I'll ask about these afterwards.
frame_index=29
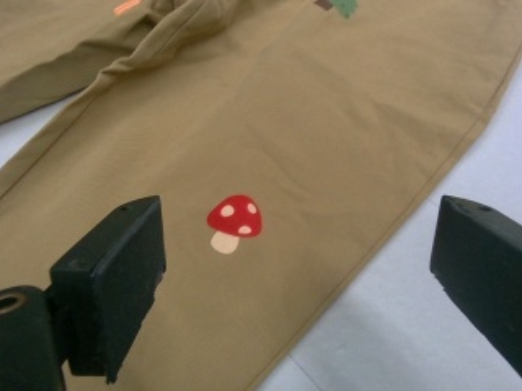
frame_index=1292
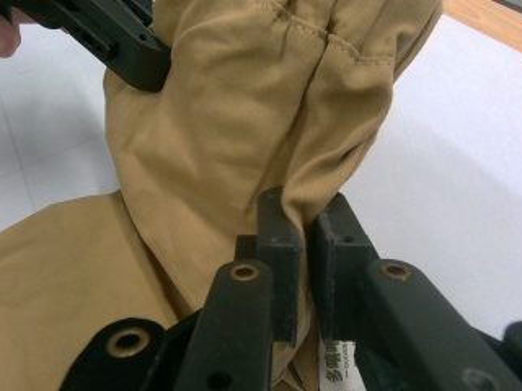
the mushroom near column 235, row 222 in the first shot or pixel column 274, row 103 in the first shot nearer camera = the mushroom near column 235, row 222 in the first shot
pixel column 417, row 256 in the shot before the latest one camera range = 15cm
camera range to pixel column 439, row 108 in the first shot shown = 19cm
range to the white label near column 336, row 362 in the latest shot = 9cm
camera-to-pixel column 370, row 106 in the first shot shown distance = 19cm
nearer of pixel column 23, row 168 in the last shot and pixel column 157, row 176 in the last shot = pixel column 157, row 176 in the last shot
